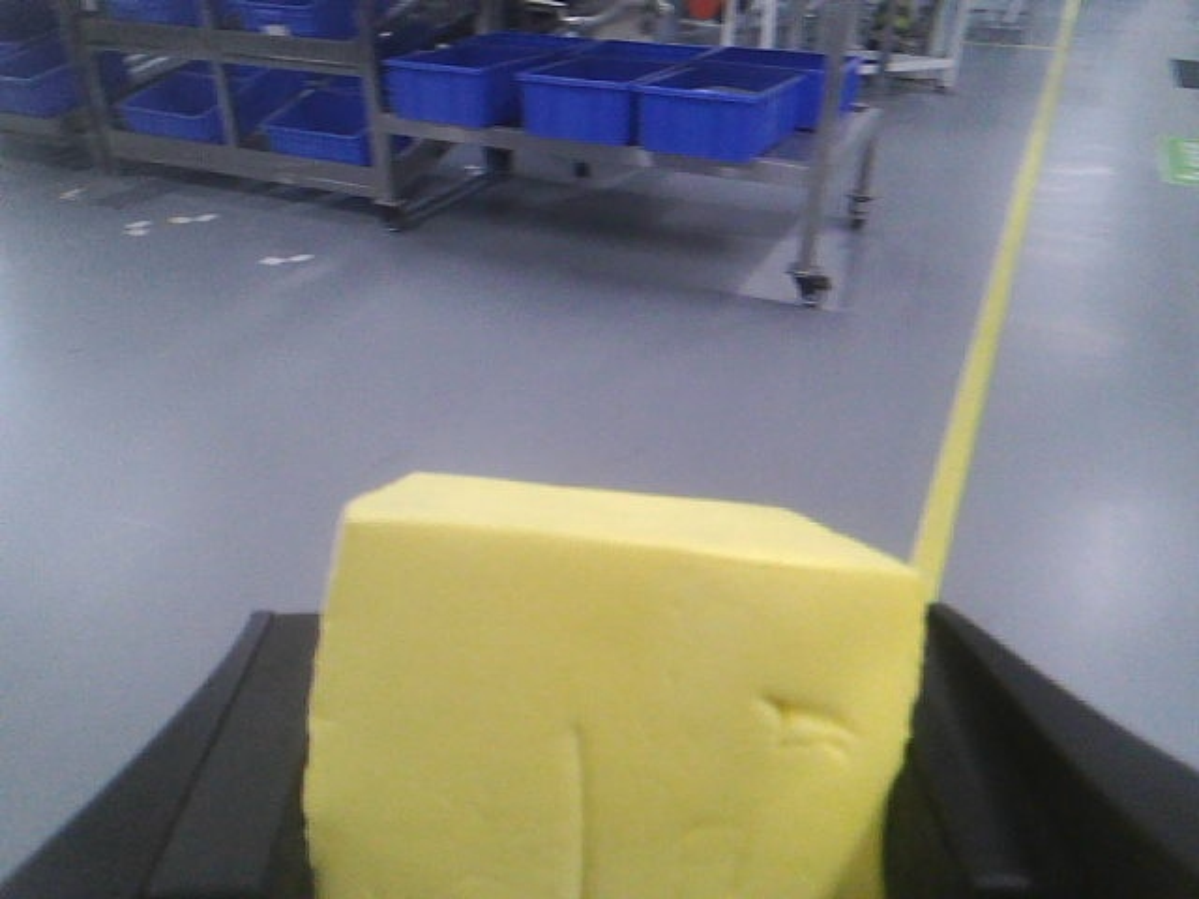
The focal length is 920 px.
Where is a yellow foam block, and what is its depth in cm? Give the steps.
Location: (611, 695)
Edge pixels: (313, 680), (910, 734)
Apparent size = sqrt((910 - 313)^2 + (734 - 680)^2) = 599 px
Physical size: about 5.7 cm
Distance from the camera = focal length * physical size / apparent size = 920 * 5.7 / 599 = 8.8 cm
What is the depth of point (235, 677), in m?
0.096
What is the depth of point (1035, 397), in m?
2.172
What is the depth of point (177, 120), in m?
3.401
